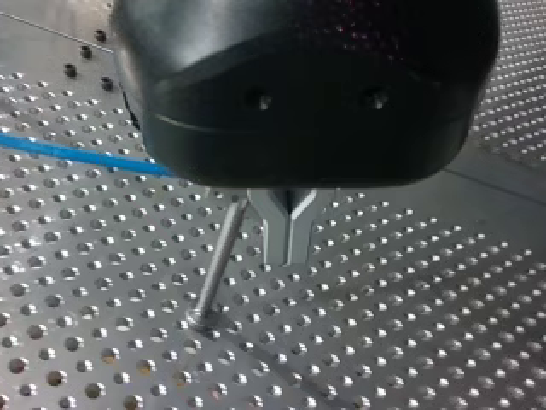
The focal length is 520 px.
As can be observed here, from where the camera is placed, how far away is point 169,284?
30.8 centimetres

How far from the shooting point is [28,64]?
0.40 m

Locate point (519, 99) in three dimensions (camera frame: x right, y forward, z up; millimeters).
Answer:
(272, 596, 116)

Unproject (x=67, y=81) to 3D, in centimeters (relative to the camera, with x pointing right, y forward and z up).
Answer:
(-16.2, 40.4, 9.8)

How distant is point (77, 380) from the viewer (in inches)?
10.08

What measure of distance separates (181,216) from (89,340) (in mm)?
107

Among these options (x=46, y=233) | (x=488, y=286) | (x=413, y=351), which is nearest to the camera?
(x=46, y=233)

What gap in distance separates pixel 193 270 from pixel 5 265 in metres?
0.11

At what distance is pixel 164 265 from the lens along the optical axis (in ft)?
1.04

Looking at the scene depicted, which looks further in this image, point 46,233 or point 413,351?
point 413,351

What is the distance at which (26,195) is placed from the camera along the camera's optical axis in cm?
32.1

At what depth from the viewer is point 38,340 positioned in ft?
0.86

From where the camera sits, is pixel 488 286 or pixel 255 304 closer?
pixel 255 304

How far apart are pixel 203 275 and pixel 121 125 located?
0.472ft

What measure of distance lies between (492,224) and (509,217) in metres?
0.02

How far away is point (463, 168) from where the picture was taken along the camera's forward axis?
0.48m

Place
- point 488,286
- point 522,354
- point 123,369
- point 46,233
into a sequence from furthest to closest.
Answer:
point 488,286 → point 522,354 → point 46,233 → point 123,369

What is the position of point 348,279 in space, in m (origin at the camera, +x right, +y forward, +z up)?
(0.051, 0.351, -0.050)

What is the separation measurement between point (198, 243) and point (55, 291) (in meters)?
0.09

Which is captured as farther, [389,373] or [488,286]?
[488,286]

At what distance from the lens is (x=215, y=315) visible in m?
0.30

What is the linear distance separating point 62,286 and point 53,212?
0.180 feet

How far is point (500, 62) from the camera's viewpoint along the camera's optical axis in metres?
0.65
